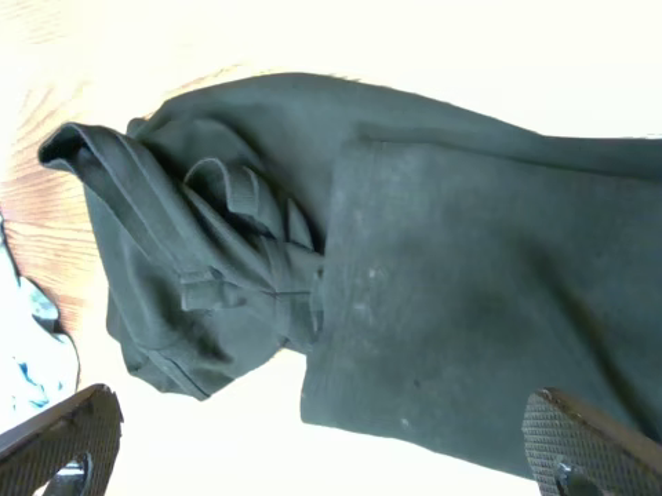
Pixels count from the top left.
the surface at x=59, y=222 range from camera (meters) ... 0.408
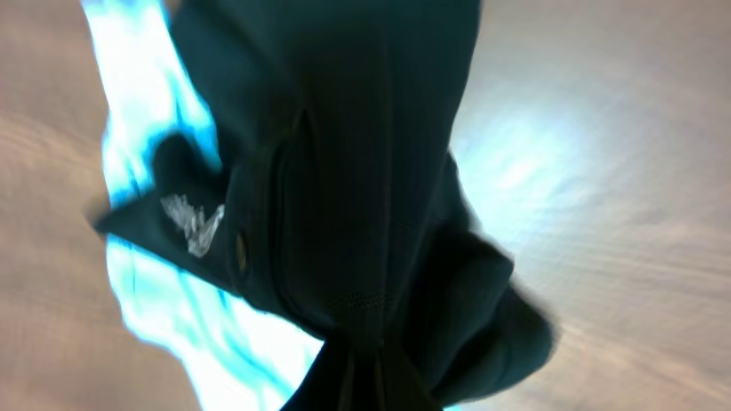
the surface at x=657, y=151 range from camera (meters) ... 0.333
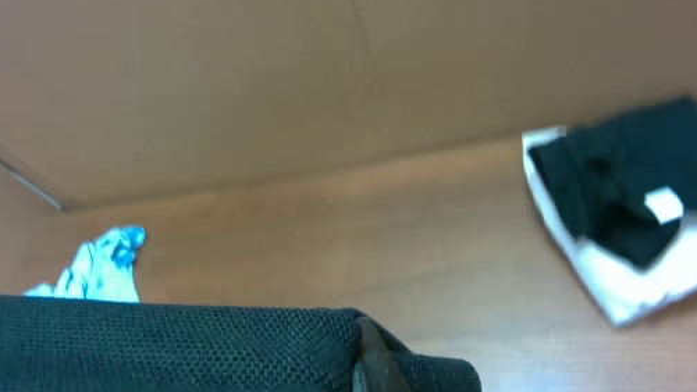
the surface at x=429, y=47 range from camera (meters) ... 0.683
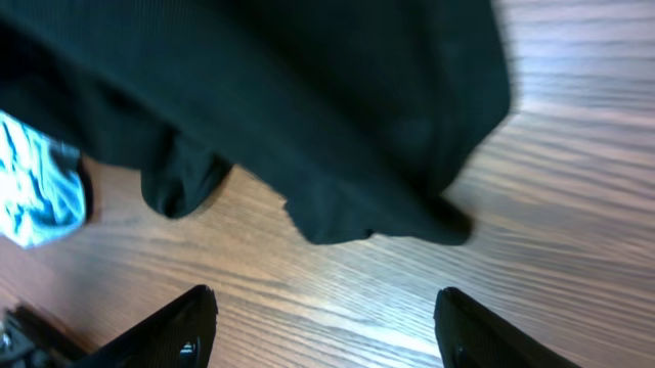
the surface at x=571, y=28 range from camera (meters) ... 0.168
